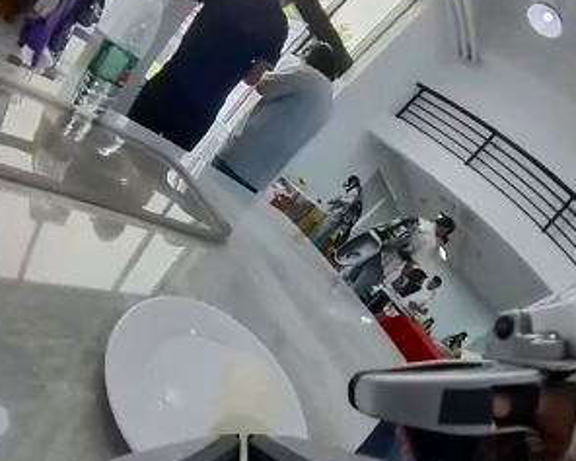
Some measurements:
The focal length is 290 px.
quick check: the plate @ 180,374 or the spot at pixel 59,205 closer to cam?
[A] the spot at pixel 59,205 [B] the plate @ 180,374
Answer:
B
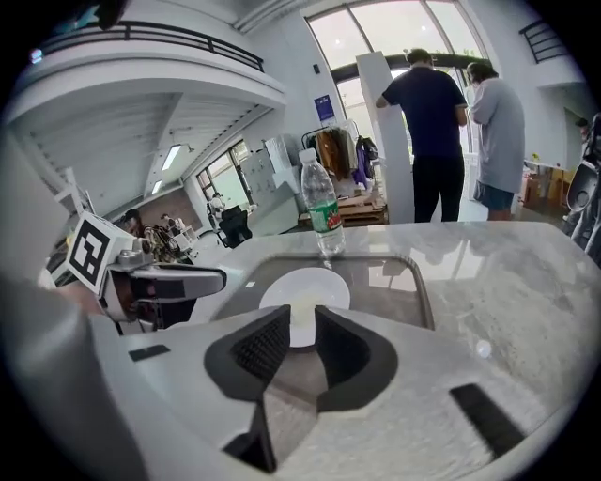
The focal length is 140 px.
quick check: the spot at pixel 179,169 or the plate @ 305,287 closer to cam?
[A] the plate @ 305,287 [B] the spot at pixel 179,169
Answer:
A
